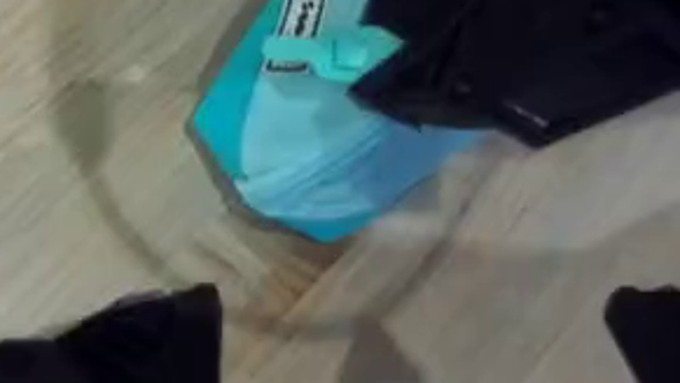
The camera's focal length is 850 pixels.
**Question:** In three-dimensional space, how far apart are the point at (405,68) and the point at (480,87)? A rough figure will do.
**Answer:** 36 millimeters

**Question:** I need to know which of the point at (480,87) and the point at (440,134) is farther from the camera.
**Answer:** The point at (440,134)

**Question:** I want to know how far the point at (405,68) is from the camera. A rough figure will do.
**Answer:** 241 millimeters

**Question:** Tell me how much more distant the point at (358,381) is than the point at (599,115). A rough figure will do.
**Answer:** 118 millimeters

